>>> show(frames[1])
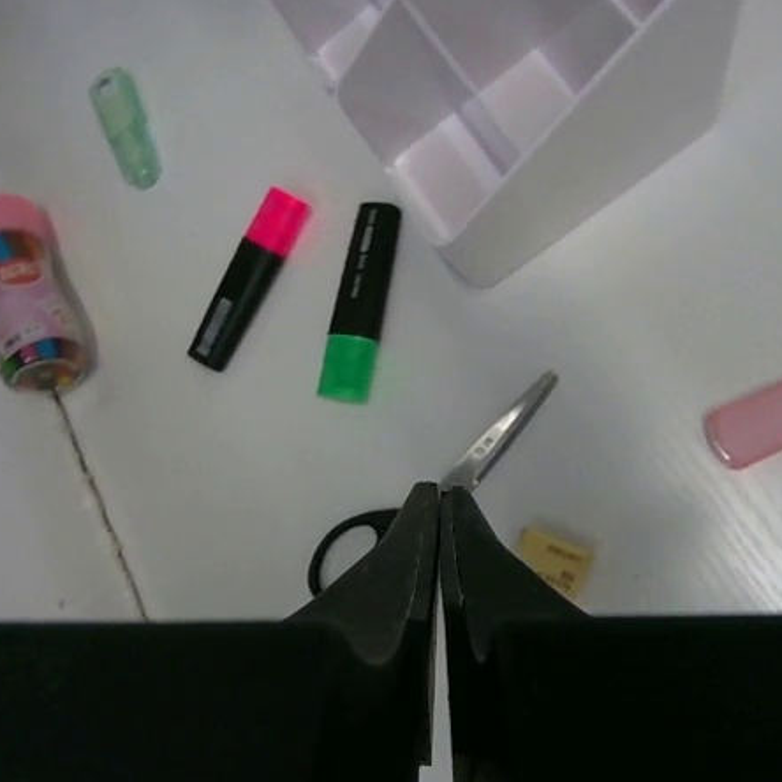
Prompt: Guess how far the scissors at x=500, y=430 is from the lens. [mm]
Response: 329 millimetres

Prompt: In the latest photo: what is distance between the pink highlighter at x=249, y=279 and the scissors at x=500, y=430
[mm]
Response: 159 millimetres

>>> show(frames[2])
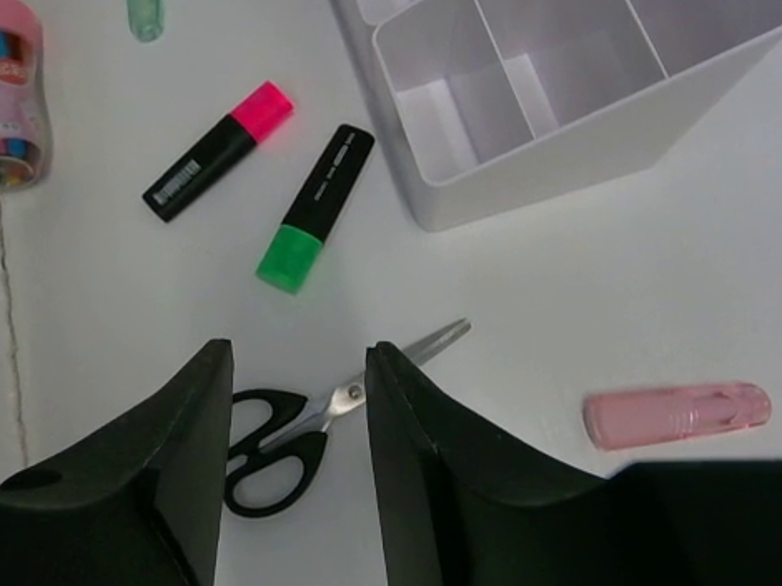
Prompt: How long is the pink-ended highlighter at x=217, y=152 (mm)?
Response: 105 millimetres

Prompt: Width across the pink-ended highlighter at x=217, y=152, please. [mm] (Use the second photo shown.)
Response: 25 millimetres

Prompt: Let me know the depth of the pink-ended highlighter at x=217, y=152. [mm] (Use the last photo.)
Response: 387 millimetres

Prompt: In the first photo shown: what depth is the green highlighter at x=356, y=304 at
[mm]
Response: 348 millimetres

